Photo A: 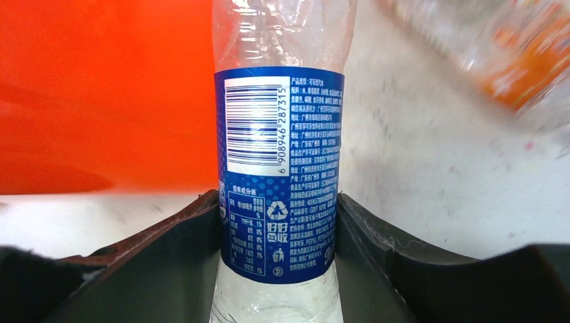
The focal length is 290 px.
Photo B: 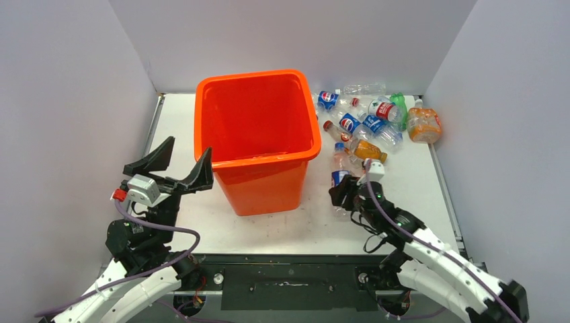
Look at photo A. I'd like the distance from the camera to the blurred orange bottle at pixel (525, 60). The camera is 183 mm from the blurred orange bottle at pixel (525, 60).
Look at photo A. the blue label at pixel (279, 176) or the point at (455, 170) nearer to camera the blue label at pixel (279, 176)
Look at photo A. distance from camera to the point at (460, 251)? It's roughly 224 mm from the lens.
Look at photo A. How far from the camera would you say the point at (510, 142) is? It's 221 mm away.
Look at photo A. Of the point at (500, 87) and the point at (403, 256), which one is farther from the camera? The point at (500, 87) is more distant.
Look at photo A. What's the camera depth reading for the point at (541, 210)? Looks like 208 mm.
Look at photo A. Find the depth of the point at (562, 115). Estimated at 211 mm.
